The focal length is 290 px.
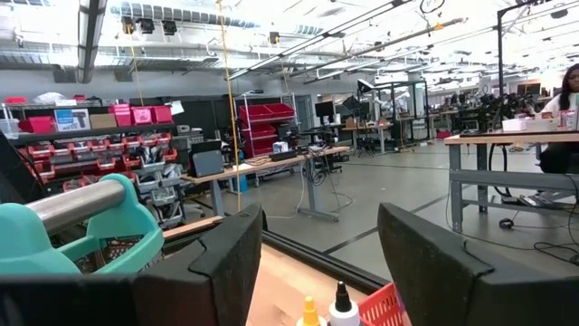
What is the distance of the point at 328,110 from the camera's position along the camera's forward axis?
5.395 metres

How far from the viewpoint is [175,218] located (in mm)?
2220

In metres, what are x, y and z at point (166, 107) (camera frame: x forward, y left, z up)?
(2.228, 0.948, 0.435)

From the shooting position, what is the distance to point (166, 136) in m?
2.218

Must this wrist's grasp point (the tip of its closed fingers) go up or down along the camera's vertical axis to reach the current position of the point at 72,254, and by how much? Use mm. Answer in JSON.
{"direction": "down", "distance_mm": 60}

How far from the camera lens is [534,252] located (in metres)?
2.023

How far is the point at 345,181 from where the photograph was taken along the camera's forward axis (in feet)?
15.510

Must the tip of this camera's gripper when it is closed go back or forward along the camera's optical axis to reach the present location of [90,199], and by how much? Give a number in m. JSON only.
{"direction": "forward", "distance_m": 0.114}

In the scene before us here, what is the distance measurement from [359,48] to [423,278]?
5885mm

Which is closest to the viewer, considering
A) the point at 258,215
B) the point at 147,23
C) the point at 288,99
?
the point at 258,215

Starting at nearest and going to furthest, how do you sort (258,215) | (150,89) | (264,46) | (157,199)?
1. (258,215)
2. (157,199)
3. (150,89)
4. (264,46)

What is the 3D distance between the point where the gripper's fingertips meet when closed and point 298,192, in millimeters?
4339

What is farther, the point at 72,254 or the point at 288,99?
the point at 288,99

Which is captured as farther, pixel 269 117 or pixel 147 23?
pixel 269 117

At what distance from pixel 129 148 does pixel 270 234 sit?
5.840 feet

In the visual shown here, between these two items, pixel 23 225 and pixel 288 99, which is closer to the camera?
pixel 23 225

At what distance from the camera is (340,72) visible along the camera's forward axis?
18.484 feet

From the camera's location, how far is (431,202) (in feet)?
10.783

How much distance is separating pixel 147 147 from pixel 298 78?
3.924 m

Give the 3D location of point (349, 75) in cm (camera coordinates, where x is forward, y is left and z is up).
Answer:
(576.9, -116.1, 174.8)

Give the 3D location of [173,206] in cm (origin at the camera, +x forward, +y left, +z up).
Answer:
(221.7, 89.4, -32.4)

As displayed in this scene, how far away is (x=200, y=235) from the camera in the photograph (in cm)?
73.4

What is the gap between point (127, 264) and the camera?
0.686 ft

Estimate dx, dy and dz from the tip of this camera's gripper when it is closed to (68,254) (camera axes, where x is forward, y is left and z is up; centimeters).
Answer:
(13.9, 20.2, -5.9)

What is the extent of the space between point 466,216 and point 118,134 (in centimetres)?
305.9

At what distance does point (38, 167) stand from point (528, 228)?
11.908ft

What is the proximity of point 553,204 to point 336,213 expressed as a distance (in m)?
1.858
